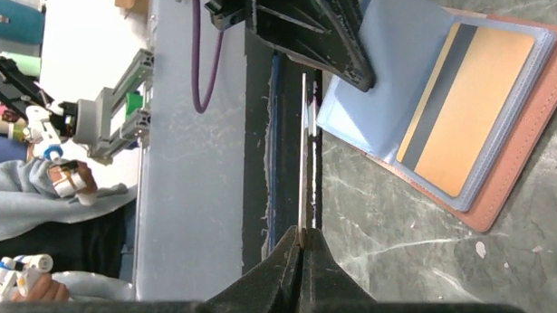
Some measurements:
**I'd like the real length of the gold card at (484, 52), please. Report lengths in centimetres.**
9

